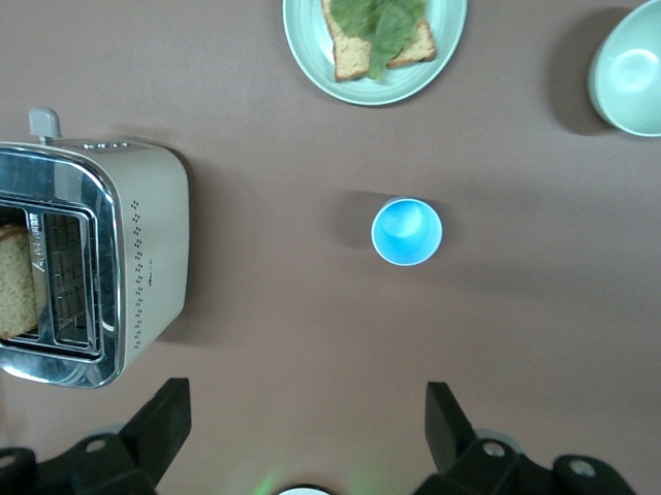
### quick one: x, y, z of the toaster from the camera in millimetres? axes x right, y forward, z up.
-211, 358, 42

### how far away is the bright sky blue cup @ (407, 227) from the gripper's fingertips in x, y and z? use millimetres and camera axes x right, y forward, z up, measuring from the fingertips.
106, 359, 94

